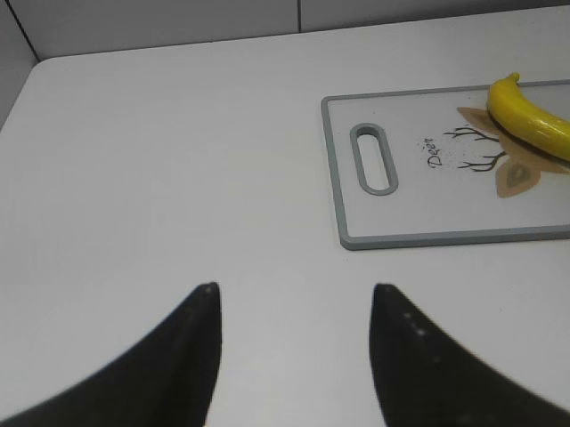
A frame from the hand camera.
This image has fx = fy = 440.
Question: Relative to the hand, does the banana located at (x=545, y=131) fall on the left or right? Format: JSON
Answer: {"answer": "right"}

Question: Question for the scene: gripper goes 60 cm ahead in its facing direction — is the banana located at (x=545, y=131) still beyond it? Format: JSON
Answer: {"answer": false}

